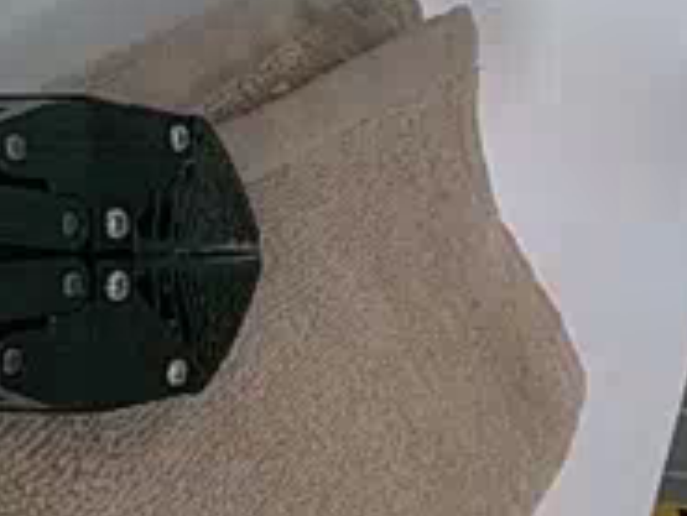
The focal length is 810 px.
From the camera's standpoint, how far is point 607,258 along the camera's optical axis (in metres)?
0.419

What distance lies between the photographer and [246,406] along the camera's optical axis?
0.223 m

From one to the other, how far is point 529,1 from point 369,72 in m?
0.151

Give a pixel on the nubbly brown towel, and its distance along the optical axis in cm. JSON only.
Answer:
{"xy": [369, 380], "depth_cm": 25.3}

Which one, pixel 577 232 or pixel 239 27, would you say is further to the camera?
pixel 577 232

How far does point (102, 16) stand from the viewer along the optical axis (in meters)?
0.219

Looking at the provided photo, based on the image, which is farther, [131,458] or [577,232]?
[577,232]

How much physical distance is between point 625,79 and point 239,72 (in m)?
0.283

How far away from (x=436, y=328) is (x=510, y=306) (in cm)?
4.0

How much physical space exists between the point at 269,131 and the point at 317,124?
0.016 meters

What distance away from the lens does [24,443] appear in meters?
0.187

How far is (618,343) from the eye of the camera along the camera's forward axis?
0.428m

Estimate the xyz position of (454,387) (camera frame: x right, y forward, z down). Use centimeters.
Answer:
(3.9, 28.0, 4.5)

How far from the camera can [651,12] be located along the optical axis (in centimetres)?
46.6

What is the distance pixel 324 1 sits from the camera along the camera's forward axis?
0.795ft

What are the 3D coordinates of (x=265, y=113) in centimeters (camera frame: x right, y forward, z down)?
(-2.0, 22.7, -3.9)

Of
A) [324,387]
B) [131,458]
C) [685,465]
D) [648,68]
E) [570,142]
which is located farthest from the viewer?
[685,465]

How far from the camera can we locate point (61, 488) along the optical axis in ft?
0.626
